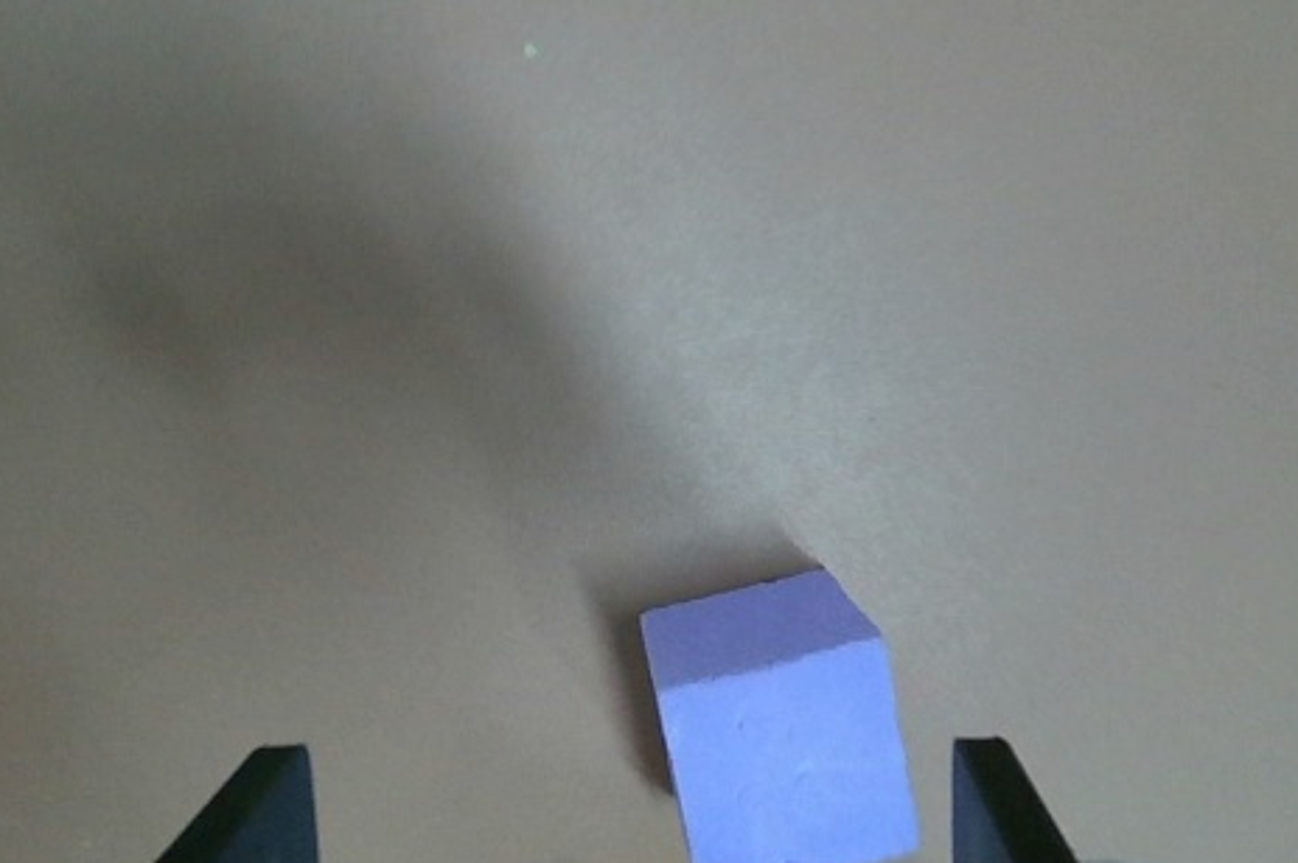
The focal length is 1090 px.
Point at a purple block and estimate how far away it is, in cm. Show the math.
Position in the image: (772, 679)
Edge pixels: (672, 757), (893, 709)
Span in pixels = sqrt((893 - 672)^2 + (757 - 709)^2) = 226 px
Real span: about 5.6 cm
Depth = focal length * real span / span in pixels = 1090 * 5.6 / 226 = 27.0 cm
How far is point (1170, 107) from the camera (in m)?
0.32
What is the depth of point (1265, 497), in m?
0.34
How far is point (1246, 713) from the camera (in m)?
0.34
